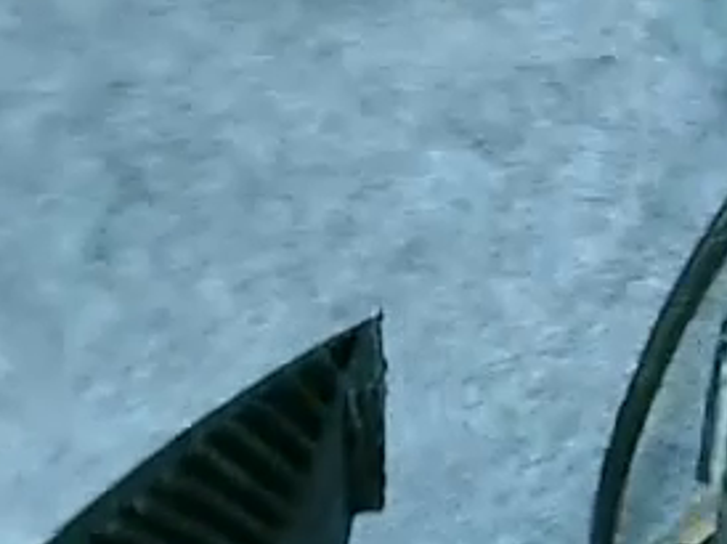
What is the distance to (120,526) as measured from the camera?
0.102 metres

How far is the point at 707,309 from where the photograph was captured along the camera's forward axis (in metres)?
0.209

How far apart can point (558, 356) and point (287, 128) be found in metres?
0.064

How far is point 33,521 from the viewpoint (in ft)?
0.818

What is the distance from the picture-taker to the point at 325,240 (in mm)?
213

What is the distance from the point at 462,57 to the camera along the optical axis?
0.196 metres

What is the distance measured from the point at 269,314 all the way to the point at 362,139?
0.126ft

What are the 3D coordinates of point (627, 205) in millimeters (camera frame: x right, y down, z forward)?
(45, -11, 204)

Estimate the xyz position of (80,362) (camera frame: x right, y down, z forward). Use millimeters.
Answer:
(-52, 17, 230)

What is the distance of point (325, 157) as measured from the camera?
0.677 ft

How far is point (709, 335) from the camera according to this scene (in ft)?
0.692

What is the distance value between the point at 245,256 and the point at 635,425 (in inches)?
3.01

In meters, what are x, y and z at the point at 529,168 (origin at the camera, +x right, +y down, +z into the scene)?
(0.028, -0.018, 0.203)

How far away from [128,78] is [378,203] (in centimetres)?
4.7

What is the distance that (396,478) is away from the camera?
233mm

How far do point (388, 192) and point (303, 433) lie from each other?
0.314 ft

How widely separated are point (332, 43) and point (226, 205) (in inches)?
1.39

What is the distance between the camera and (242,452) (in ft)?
0.370
